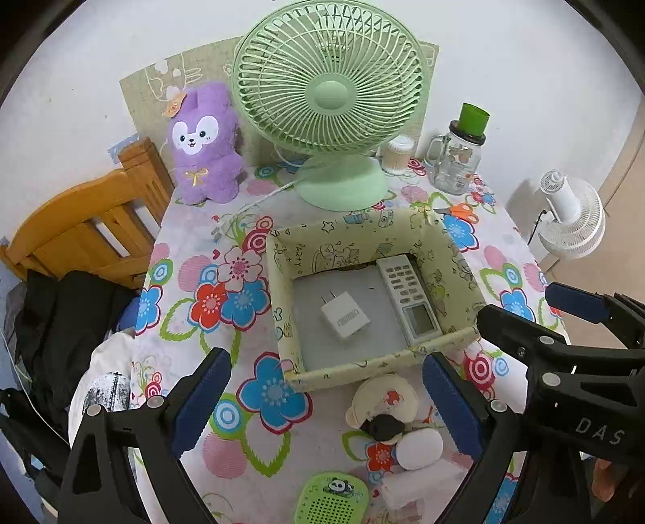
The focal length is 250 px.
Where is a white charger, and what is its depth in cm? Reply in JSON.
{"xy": [341, 312], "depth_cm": 26.8}
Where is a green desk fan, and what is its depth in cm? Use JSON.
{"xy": [330, 79], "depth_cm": 17.8}
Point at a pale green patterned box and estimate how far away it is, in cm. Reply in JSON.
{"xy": [312, 248], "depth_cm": 26.9}
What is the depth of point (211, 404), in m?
0.09
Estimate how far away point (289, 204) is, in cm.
40.8
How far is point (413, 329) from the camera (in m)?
0.27
